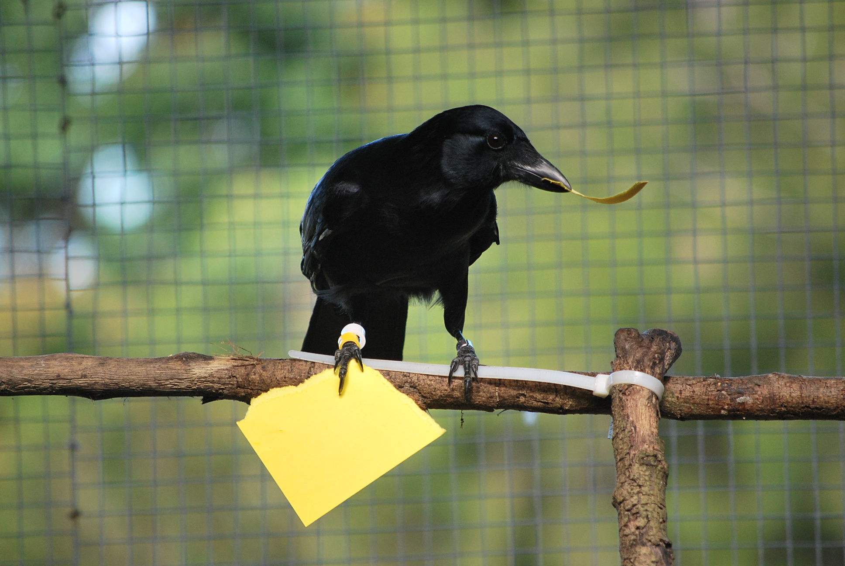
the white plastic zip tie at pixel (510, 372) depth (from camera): 429 millimetres
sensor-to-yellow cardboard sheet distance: 437 millimetres
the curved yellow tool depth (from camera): 409 millimetres
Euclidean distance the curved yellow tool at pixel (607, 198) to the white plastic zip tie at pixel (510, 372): 96 millimetres
